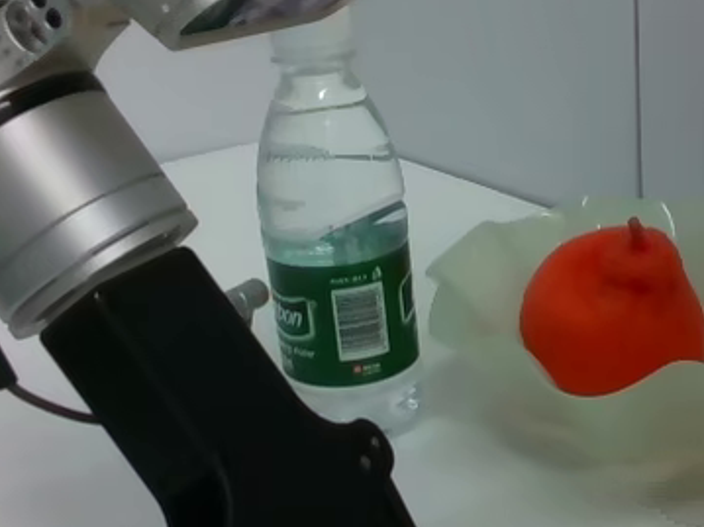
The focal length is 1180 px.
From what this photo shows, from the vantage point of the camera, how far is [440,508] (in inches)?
17.75

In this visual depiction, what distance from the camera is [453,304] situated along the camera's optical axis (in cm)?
50.6

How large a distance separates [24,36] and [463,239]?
282mm

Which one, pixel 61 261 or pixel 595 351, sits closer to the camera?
pixel 61 261

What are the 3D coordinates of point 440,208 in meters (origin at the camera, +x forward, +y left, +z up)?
(0.795, -0.059, 0.037)

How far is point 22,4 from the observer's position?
301 millimetres

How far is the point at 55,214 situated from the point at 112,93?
2.213 ft

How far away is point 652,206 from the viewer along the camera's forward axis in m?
0.591

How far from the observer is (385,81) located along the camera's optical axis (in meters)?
0.916

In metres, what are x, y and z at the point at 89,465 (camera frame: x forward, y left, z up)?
(0.519, 0.111, -0.086)

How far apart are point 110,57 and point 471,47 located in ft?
0.985

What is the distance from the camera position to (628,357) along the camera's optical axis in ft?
1.597

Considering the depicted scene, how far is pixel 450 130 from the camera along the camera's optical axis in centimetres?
85.1

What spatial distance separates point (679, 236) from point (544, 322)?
0.115m

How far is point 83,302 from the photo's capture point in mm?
300

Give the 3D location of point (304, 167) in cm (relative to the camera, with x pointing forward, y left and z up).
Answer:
(46.6, 1.8, 3.7)

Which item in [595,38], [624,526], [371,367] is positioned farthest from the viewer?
[595,38]

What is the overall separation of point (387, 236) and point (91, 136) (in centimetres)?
18.7

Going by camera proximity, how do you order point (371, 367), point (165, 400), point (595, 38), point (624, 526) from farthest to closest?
point (595, 38) → point (371, 367) → point (624, 526) → point (165, 400)

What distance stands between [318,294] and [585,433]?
11.9 centimetres

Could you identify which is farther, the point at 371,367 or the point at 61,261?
the point at 371,367

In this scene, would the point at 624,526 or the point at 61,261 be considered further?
the point at 624,526

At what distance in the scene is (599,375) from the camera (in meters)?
0.493
